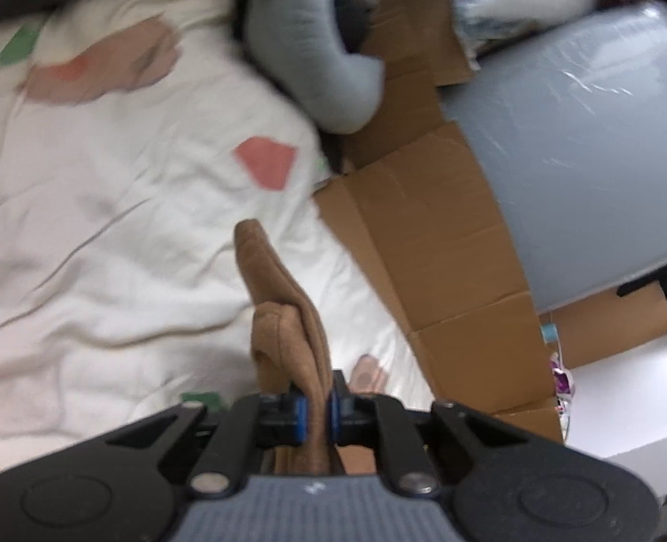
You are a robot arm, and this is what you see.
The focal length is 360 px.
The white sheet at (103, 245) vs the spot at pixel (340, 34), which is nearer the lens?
the white sheet at (103, 245)

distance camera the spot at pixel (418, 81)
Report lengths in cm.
about 47 cm

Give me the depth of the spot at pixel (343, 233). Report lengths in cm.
about 53 cm

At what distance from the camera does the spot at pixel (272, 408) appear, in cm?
about 10 cm

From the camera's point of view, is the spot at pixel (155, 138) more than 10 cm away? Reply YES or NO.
YES

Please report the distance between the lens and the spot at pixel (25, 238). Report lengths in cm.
about 15 cm

